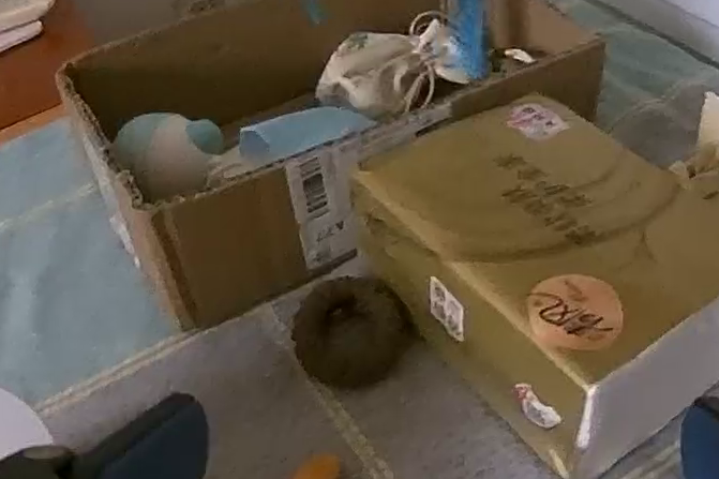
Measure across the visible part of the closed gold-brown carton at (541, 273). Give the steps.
True span ≈ 10.4 cm
Opposite edges: (451, 360), (653, 166)
Apparent span = sqrt((653 - 451)^2 + (360 - 166)^2) = 280 px
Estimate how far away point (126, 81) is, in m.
0.37
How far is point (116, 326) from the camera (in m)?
0.32
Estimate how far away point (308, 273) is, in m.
0.33
